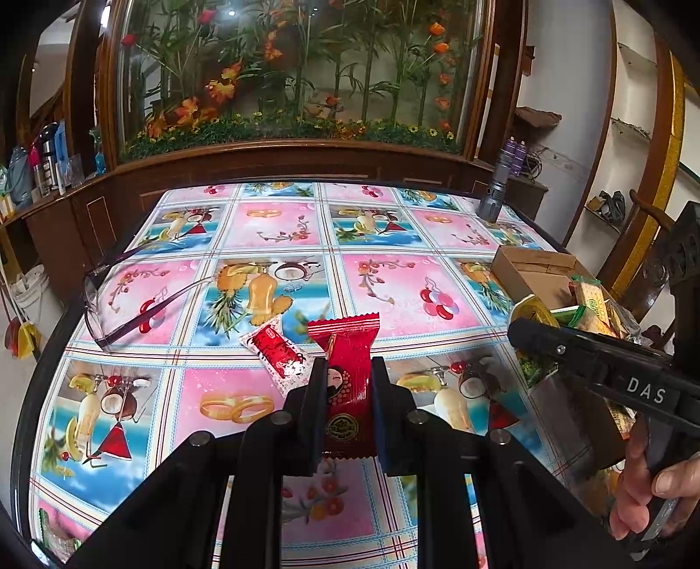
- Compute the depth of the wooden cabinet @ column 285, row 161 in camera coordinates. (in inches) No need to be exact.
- 41 inches
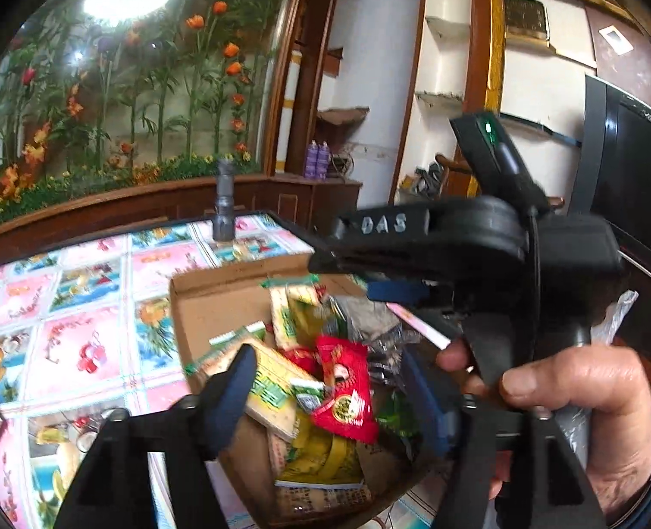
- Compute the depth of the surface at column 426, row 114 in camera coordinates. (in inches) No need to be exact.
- 46 inches
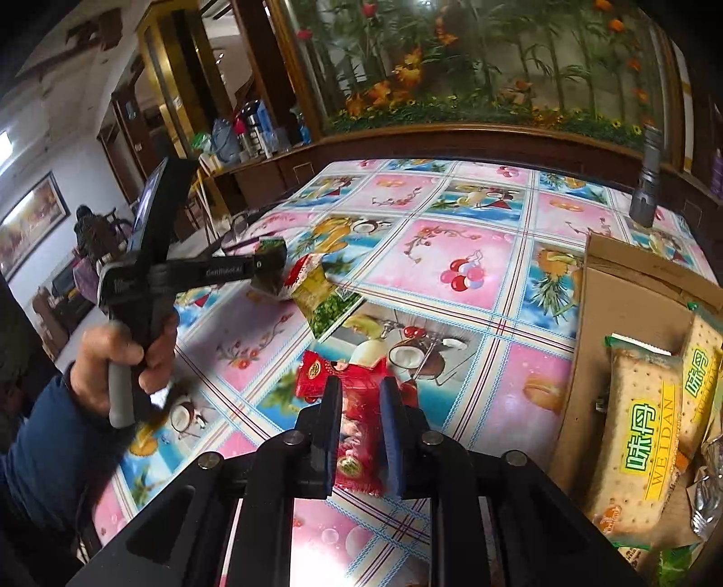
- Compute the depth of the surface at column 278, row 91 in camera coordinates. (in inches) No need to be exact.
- 45 inches
